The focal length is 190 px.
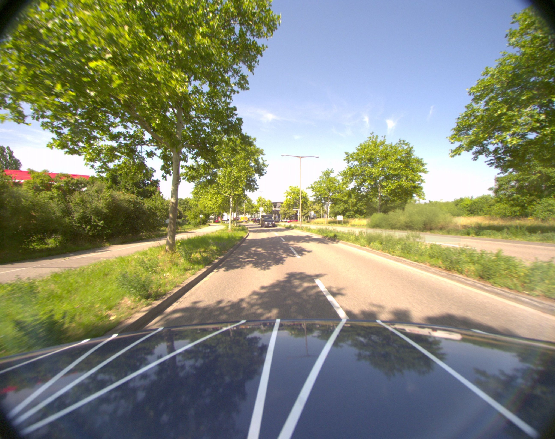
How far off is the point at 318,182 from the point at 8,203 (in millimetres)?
38531

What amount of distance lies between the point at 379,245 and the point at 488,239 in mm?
7694

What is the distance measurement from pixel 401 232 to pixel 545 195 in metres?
22.5

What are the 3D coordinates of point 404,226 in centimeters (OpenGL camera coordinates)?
(864, -33, -1333)

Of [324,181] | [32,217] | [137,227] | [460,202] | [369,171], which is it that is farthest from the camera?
[460,202]

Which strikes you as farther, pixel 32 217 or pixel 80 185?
pixel 80 185

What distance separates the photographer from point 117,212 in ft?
41.5

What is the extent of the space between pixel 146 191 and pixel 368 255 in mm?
27424

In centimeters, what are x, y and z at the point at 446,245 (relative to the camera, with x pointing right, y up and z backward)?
(898, -129, -1045)

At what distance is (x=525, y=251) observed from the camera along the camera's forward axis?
27.1ft

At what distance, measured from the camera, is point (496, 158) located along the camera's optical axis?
13116 mm

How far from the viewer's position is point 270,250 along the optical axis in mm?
10526

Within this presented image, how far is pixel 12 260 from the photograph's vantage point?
7868 millimetres

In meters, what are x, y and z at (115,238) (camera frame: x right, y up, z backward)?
(-11.21, -1.12, -13.38)

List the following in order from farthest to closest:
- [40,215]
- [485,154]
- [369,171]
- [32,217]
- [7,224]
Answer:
[369,171] > [485,154] > [40,215] > [32,217] > [7,224]

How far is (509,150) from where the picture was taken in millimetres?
12117

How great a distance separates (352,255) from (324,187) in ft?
104

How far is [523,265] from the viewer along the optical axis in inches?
245

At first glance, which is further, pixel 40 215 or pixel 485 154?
pixel 485 154

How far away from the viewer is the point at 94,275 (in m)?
5.11

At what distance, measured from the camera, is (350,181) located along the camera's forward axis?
2434 cm

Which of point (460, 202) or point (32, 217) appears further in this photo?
point (460, 202)

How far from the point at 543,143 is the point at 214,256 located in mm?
18831
